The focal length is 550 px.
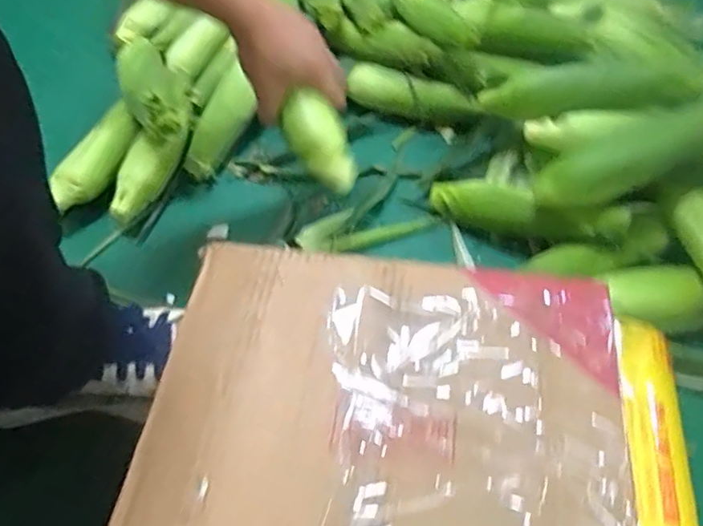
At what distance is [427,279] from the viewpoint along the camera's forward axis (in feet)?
1.29

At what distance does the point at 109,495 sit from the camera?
0.58 metres

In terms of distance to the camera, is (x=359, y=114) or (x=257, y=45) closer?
(x=257, y=45)

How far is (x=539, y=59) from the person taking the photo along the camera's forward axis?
66.7cm

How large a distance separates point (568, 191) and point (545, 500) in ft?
1.12

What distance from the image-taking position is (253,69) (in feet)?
1.71

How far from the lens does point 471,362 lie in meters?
0.36

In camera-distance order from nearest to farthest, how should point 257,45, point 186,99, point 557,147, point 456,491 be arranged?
point 456,491 → point 257,45 → point 557,147 → point 186,99

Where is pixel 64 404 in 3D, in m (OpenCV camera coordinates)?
(-0.254, 0.125, 0.531)

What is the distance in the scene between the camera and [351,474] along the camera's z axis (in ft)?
1.11

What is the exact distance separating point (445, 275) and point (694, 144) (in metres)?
0.33

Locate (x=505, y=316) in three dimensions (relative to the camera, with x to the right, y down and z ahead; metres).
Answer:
(0.108, 0.036, 0.376)

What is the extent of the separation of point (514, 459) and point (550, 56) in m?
0.52

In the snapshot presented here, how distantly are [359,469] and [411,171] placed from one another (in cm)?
44.1

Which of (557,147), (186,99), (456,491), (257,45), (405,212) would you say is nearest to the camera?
(456,491)

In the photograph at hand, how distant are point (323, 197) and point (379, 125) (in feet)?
0.46

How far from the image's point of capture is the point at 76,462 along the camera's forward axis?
1.930ft

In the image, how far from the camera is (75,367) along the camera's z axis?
49.0cm

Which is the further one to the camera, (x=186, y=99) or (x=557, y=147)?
(x=186, y=99)

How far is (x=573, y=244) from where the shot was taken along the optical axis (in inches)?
22.75

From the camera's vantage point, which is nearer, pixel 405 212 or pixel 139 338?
pixel 139 338

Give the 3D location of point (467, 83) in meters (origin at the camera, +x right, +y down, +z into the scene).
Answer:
(0.154, -0.236, 0.694)

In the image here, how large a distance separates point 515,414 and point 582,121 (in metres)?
0.38
